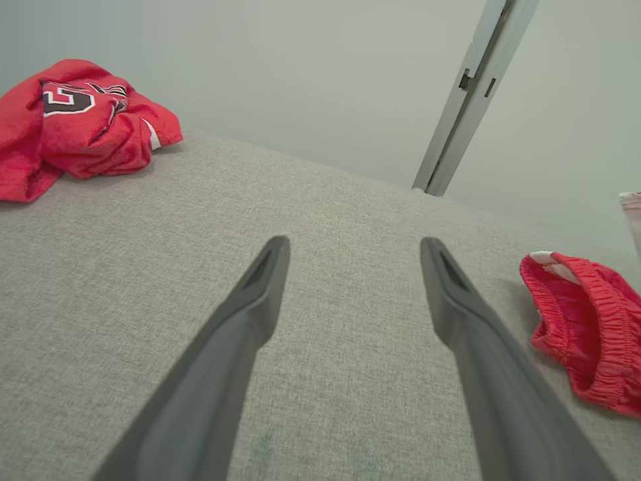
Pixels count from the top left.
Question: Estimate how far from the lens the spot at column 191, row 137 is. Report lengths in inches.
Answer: roughly 16 in

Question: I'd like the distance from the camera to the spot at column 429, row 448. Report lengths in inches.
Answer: roughly 7 in

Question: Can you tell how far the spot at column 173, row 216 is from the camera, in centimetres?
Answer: roughly 27 cm

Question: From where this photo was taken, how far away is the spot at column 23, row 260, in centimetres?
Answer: roughly 21 cm

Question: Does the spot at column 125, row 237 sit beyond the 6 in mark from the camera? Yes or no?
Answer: yes

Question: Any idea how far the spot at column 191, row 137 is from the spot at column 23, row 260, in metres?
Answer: roughly 0.24 m

